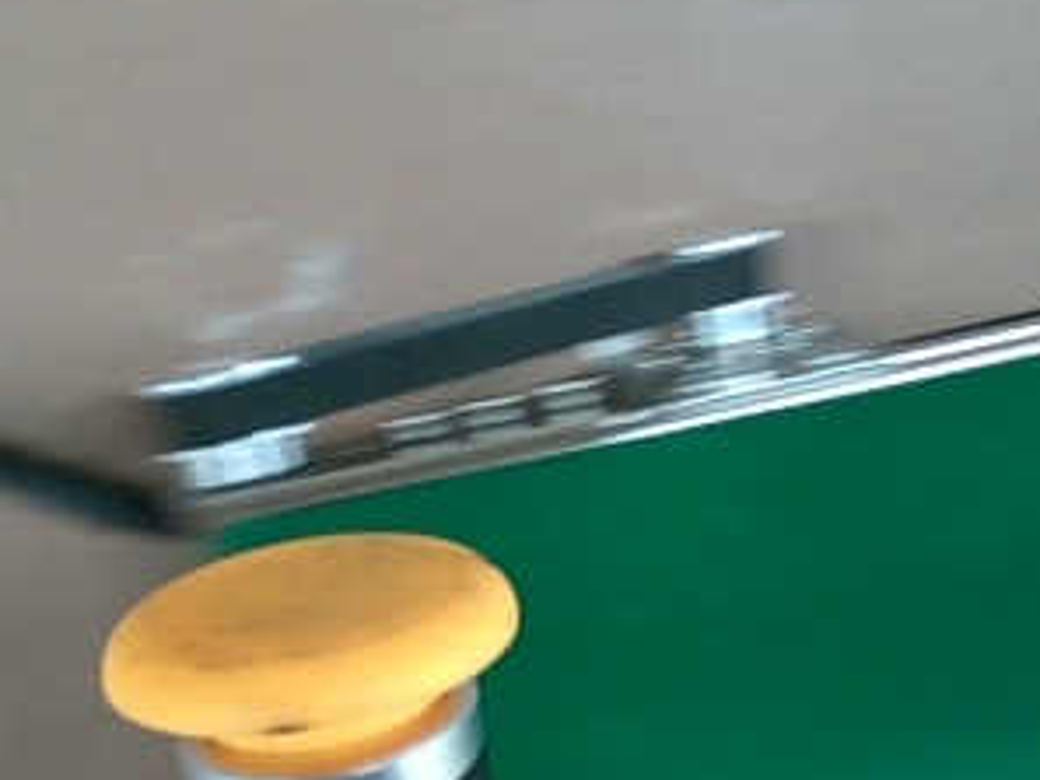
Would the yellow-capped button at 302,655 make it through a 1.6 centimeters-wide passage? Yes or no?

no

